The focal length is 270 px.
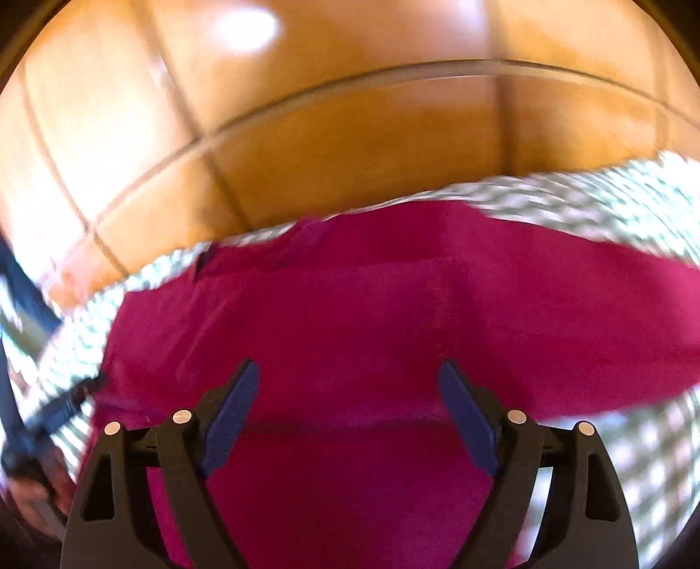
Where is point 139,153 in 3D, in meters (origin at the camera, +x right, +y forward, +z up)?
(-0.334, 0.283, 0.219)

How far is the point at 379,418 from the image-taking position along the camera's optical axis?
0.460 ft

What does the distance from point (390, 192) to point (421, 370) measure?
10.77 inches

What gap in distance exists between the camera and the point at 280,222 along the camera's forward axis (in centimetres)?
39.1

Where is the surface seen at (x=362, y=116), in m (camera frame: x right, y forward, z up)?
(0.013, 0.277, 0.212)

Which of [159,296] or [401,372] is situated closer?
[401,372]

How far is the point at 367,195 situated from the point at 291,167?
0.11m

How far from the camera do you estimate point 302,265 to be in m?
0.24

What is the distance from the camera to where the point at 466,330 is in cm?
15.7

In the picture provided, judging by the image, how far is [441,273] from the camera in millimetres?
183

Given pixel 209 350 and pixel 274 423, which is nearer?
pixel 274 423

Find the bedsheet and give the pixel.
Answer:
(612, 205)

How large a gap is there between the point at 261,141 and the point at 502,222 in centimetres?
29.8

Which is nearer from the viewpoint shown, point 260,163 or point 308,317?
point 308,317

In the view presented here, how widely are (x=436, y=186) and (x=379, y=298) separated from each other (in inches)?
9.34

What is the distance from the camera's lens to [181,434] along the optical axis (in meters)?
0.06

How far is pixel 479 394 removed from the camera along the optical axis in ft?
0.28

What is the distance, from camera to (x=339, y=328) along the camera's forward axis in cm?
18.0
